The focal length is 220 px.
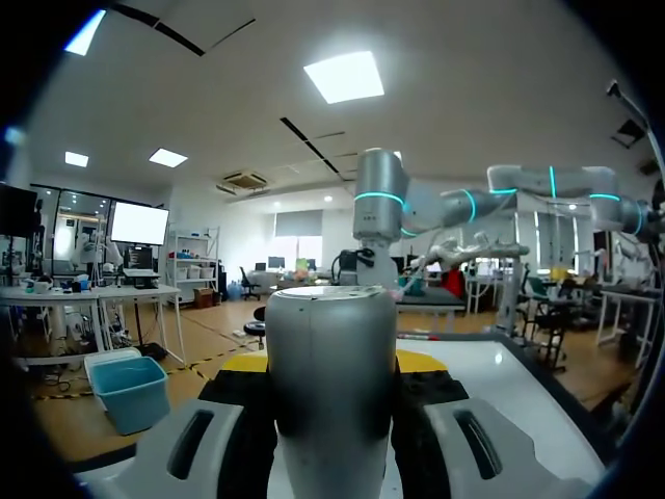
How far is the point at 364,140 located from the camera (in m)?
2.65

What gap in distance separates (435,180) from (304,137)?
8.108ft

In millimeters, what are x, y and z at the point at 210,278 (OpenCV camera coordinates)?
(-2785, 455, 4233)

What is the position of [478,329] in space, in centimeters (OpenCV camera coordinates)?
(212.6, 108.4, 270.5)

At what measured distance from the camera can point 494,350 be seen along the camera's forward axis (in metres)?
0.51

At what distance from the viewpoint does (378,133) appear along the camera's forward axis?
244.4 centimetres

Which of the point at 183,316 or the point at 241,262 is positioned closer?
the point at 183,316

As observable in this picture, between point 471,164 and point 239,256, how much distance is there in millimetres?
5482

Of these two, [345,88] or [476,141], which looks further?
[476,141]

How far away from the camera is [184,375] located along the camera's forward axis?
1.34 meters

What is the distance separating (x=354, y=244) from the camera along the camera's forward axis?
199.95 inches

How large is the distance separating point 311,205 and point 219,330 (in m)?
3.63

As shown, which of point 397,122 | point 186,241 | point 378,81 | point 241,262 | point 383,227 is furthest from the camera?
point 241,262

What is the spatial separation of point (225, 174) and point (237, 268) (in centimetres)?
255.0

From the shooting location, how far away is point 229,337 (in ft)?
8.14

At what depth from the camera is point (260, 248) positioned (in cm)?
582.4

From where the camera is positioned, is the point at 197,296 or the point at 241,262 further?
the point at 241,262

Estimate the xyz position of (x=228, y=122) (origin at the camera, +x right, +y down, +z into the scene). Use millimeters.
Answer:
(-1302, -1607, 2014)

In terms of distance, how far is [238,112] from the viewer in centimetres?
187.6

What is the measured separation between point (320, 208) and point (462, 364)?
5154mm

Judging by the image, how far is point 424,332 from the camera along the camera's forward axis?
30.22 inches

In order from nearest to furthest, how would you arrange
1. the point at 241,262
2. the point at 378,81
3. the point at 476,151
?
1. the point at 378,81
2. the point at 476,151
3. the point at 241,262

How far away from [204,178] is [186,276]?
1996 mm
